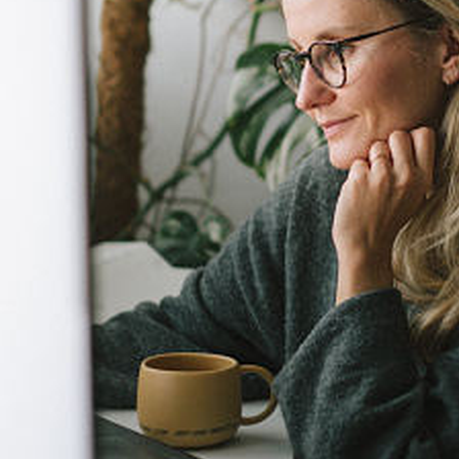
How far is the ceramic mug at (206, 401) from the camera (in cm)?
86.8
